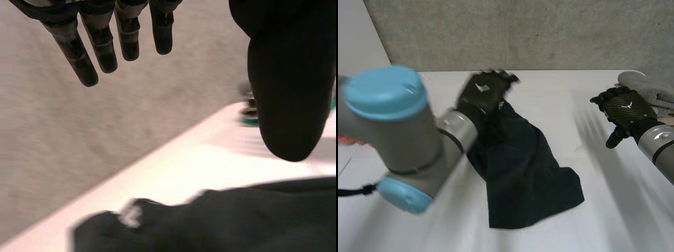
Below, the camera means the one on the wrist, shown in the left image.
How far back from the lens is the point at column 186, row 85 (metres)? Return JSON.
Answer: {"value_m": 0.826}
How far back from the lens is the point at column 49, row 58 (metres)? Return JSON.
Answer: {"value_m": 0.575}
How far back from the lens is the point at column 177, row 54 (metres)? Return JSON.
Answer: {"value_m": 0.805}
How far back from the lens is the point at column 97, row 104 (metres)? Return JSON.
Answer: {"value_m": 0.646}
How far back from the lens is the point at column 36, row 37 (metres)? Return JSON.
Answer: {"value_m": 0.558}
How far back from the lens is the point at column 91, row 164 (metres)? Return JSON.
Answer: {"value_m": 0.637}
